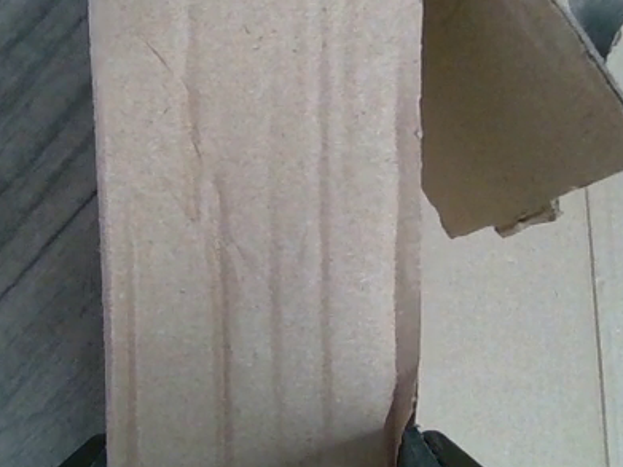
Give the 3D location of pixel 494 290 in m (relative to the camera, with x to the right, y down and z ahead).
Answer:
(0.055, 0.018, 0.194)

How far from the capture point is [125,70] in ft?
0.276

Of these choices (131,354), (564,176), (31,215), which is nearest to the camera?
(131,354)

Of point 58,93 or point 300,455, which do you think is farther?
point 58,93

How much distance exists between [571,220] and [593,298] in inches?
1.05

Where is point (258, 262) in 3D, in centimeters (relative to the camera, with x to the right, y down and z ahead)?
(-0.7, 0.4, 8.6)

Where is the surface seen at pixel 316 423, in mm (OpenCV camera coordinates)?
(1, 26, 87)

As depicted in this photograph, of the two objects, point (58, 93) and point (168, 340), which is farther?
point (58, 93)

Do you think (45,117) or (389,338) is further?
(45,117)

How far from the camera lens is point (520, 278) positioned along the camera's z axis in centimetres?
19.7

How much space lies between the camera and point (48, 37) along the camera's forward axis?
0.178 m

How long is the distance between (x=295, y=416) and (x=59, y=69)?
13.9 cm

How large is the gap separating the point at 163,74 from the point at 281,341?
0.133 ft

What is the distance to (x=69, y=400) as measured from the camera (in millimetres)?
180

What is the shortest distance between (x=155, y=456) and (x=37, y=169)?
0.124m

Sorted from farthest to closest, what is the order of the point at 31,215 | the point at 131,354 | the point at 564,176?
the point at 31,215, the point at 564,176, the point at 131,354

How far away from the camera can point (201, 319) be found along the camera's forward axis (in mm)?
83

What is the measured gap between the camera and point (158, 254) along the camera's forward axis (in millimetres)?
83

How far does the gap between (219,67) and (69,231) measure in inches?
4.40

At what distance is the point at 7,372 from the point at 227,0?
13.7 cm

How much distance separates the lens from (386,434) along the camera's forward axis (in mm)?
89

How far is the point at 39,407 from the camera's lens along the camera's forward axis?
0.582 ft

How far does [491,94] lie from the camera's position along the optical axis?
0.351ft
